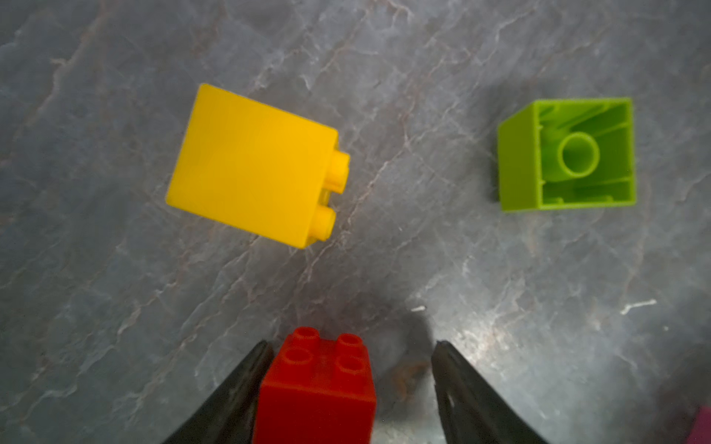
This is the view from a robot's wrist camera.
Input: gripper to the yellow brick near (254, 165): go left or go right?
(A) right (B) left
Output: (B)
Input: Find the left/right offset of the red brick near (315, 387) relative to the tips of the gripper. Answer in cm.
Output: left 1.0 centimeters
